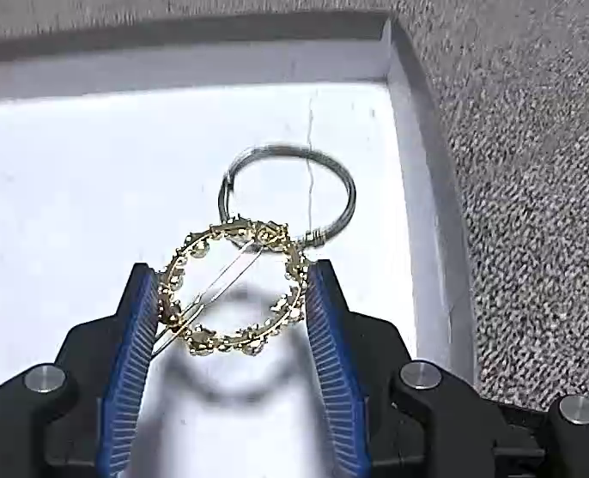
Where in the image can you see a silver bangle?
(284,184)

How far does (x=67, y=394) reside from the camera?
0.074 m

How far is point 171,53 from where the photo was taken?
0.216 metres

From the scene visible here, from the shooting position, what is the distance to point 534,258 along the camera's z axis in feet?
0.541

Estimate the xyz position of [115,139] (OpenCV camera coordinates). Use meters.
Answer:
(-0.076, -0.041, 0.213)

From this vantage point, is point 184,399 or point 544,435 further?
point 184,399

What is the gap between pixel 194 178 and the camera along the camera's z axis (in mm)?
195

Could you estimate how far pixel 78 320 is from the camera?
0.528ft

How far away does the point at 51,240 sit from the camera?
18.2cm

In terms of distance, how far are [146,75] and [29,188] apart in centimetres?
7.4

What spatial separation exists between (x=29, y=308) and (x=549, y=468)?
0.161 metres

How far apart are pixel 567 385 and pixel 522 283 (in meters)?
0.038

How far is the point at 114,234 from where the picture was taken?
0.598ft

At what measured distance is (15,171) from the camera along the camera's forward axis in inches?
8.10

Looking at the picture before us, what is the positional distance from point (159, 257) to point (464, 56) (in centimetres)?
16.9

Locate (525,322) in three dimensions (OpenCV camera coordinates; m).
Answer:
(0.071, 0.028, 0.152)

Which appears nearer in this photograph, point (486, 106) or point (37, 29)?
point (486, 106)

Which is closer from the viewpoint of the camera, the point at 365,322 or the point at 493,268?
the point at 365,322
